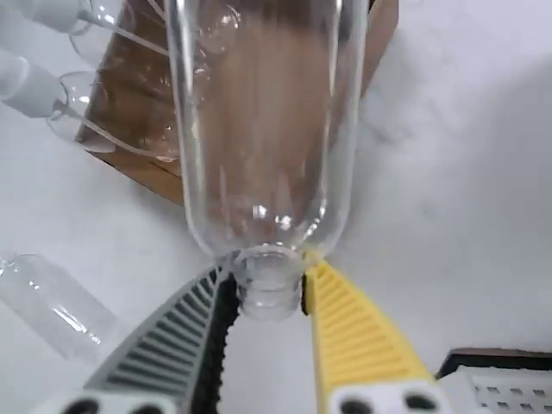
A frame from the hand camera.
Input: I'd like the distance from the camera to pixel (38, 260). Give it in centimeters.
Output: Roughly 33.2cm
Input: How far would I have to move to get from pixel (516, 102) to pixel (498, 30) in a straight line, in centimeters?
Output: Roughly 4.5cm
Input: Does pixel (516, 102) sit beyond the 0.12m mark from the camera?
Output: Yes
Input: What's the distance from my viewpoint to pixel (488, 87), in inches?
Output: Roughly 9.1in
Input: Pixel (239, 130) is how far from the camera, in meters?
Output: Roughly 0.102m
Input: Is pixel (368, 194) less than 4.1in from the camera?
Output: No
